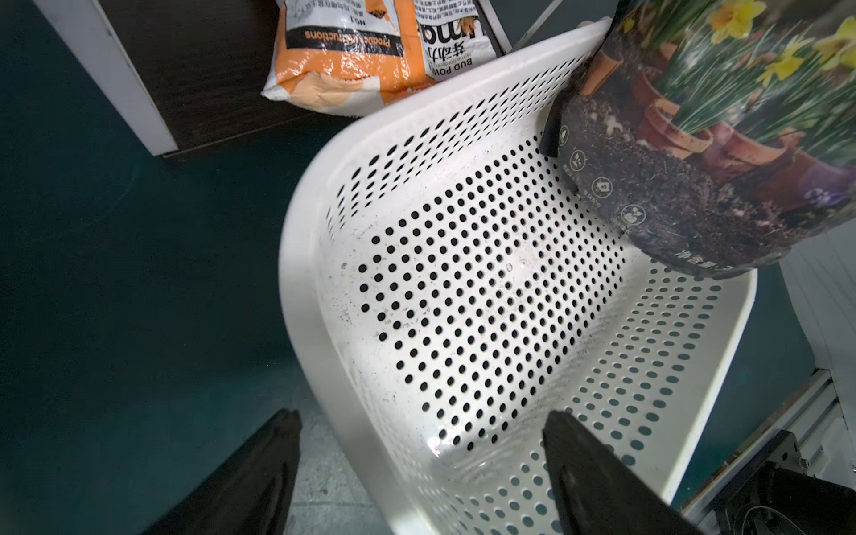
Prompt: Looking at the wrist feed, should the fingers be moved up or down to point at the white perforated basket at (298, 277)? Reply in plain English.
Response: Direction: up.

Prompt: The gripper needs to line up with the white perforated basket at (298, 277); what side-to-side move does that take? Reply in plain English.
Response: 0.043 metres left, approximately.

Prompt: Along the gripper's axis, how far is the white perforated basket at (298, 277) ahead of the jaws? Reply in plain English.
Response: Estimated 0.029 metres.

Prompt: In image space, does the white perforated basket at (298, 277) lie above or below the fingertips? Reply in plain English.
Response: In the photo, the white perforated basket at (298, 277) is above the fingertips.

